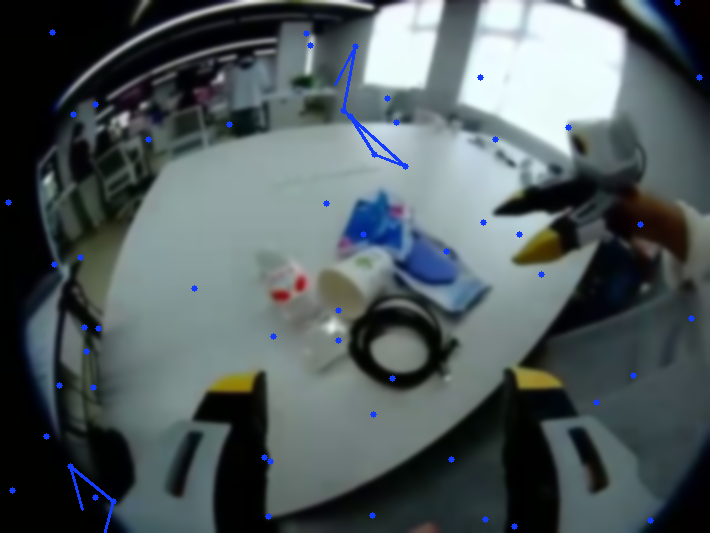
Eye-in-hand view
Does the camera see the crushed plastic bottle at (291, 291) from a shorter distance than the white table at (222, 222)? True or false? True
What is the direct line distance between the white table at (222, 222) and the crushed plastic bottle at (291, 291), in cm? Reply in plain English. I get 28.9 cm.
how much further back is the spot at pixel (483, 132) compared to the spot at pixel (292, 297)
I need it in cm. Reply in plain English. Around 182.3 cm deeper.
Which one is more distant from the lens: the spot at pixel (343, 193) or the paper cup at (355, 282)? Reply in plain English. The spot at pixel (343, 193) is the more distant one.
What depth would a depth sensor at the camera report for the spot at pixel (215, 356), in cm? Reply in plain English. The spot at pixel (215, 356) sits about 22.5 cm away.
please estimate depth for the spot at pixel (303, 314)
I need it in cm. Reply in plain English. That's 24.8 cm.
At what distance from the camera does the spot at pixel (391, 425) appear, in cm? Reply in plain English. Depth: 21.1 cm.
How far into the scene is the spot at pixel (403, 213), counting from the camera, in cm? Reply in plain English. 40.8 cm, roughly.
